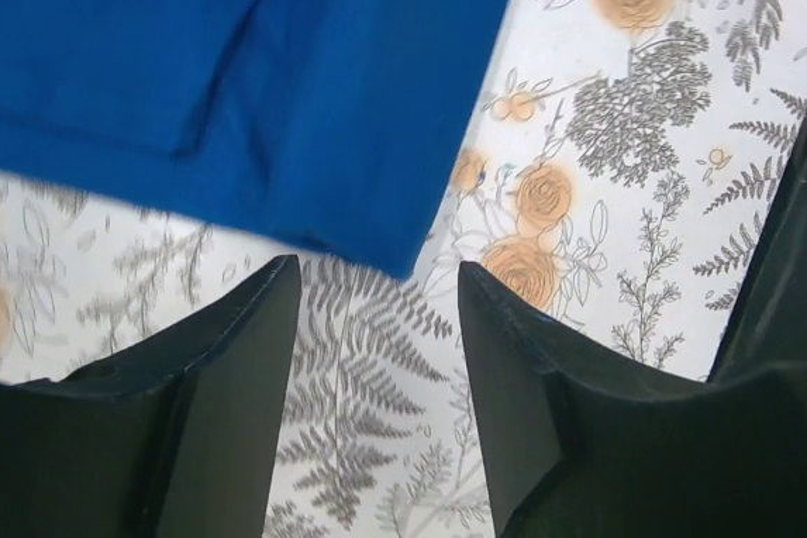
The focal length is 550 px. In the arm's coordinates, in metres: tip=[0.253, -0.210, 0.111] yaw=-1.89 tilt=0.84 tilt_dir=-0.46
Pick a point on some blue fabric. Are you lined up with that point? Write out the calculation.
Blue fabric: pixel (247, 45)
Spot straight below the gripper: (356, 247)
Error right in the picture ≈ -0.042 m
Error up in the picture ≈ 0.078 m
Picture right, in the arm's axes = (cos(yaw), sin(yaw)) = (cos(-1.89), sin(-1.89)) = (-0.314, -0.949)
Picture up, in the arm's axes = (-sin(yaw), cos(yaw)) = (0.949, -0.314)
Move = error right × picture right + error up × picture up = -0.042 × (-0.314, -0.949) + 0.078 × (0.949, -0.314) = (0.087, 0.015) m
New position = tip + move = (0.253, -0.210) + (0.087, 0.015) = (0.340, -0.195) m
Length of the move = √(0.087² + 0.015²) = 0.088 m
Lined up (within 0.02 m)? 0.088 ≥ 0.02, so no
